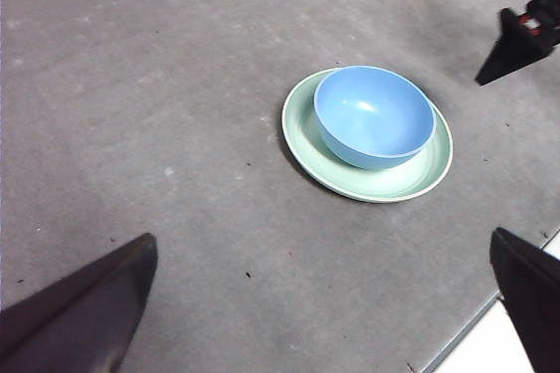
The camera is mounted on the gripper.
Suppose you drive the end effector forward by 14 centimetres. Would you still come up short of the plate at pixel (398, 182)?
A. No
B. Yes
B

What is the fingertip distance to the bowl at pixel (373, 115)?
A. 42.8 centimetres
B. 77.9 centimetres
A

Align with the plate at pixel (398, 182): left or right?
A. left
B. right
B

